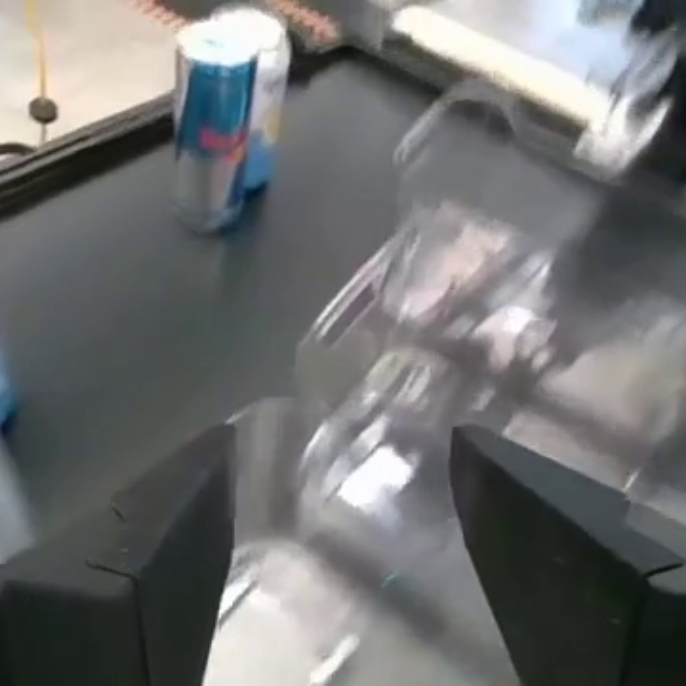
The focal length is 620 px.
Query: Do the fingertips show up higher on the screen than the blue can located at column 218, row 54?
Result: No.
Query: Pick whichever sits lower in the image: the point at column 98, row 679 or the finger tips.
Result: The point at column 98, row 679.
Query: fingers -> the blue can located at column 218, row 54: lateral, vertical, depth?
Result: Left: 2.1 inches, then up: 3.8 inches, then forward: 12.8 inches.
